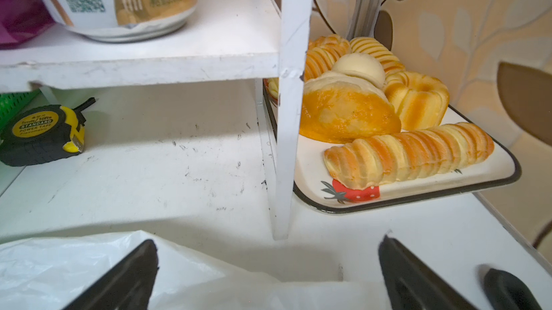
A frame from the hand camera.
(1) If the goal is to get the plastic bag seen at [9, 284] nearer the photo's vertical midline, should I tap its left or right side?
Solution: left
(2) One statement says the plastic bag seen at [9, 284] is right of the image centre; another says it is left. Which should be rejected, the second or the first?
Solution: the first
